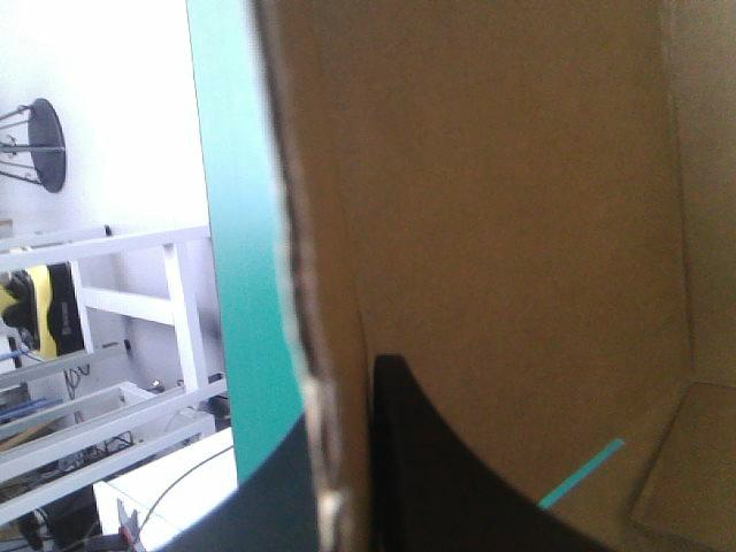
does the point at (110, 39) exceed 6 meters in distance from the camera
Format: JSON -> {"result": false}
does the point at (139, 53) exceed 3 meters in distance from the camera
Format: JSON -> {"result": false}
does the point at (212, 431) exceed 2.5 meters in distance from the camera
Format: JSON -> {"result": false}
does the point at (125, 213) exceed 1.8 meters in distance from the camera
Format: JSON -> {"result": true}
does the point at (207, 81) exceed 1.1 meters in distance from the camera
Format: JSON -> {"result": false}
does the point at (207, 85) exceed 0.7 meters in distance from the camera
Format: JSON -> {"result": false}
